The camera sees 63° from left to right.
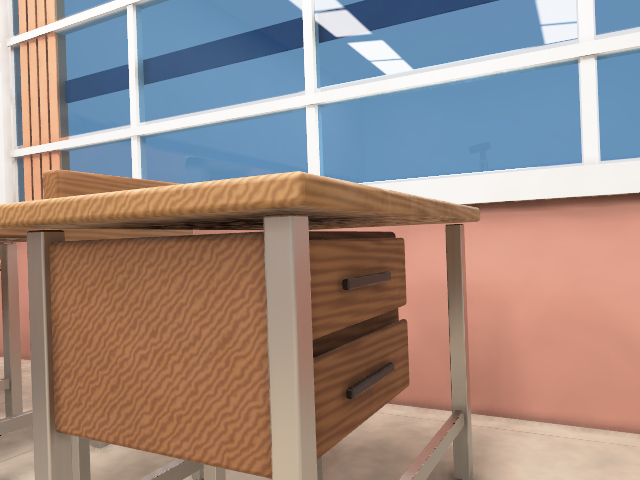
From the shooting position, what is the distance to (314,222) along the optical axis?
1.087 meters

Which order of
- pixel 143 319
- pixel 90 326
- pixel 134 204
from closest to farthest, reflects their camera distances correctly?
1. pixel 134 204
2. pixel 143 319
3. pixel 90 326

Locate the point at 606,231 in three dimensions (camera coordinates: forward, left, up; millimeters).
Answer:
(1731, -950, 28)

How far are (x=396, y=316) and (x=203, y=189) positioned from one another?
0.533 metres

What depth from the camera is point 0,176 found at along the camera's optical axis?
3263 mm

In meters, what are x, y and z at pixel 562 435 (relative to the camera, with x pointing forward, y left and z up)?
(1.705, -0.792, -0.639)

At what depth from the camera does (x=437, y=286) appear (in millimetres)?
2000

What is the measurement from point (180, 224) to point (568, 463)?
129.4cm

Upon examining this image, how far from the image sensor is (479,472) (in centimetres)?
145.9

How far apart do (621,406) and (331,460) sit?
0.974 metres

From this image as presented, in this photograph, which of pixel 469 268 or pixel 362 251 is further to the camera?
pixel 469 268

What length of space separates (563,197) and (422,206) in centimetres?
99.9

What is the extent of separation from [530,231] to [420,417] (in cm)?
78.3

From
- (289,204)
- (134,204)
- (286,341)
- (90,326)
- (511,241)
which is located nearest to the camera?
(289,204)

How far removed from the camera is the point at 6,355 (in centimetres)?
196.4

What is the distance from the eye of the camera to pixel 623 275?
1709mm

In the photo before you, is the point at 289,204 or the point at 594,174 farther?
the point at 594,174

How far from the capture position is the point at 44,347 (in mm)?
859

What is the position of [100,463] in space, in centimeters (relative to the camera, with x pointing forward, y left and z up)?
(161.1, 67.7, -69.0)

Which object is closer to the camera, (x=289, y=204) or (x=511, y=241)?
(x=289, y=204)

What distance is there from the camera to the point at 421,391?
2.035 meters

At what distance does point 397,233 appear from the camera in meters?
2.073

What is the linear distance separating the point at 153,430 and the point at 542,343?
1479 millimetres
